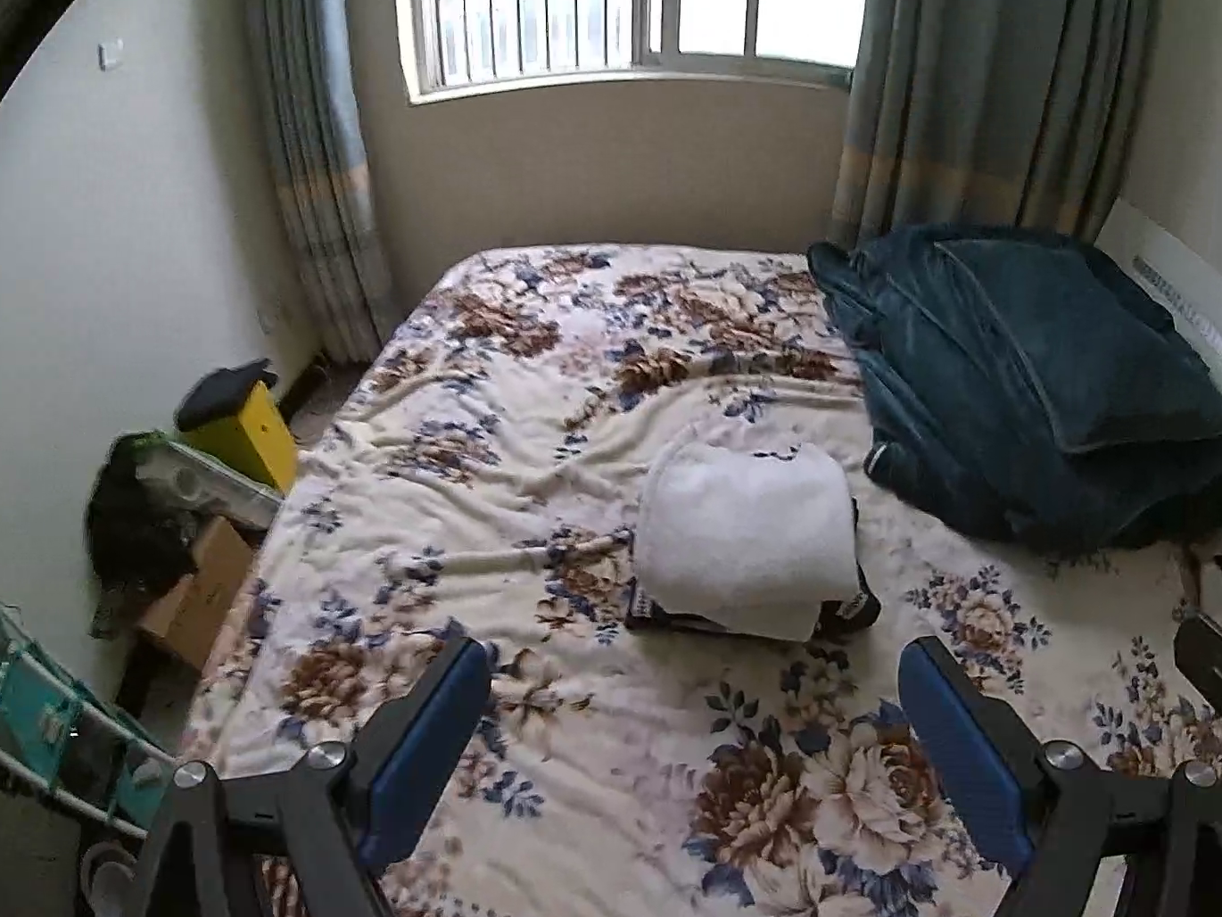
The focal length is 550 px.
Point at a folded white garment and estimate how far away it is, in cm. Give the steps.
Pixel: (747, 535)
Opposite edges: (635, 528), (856, 547)
Size in pixels = √((856 - 635)² + (547 - 528)²) = 222 px
Actual size ≈ 25.3 cm
Distance from the camera = focal length · actual size / size in pixels = 550 · 25.3 / 222 = 62.7 cm
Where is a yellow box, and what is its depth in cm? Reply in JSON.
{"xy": [249, 433], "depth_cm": 119.1}
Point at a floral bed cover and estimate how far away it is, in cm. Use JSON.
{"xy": [527, 504], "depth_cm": 81.7}
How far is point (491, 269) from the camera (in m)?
1.369
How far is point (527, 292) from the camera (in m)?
1.268
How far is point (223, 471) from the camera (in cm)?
107.5
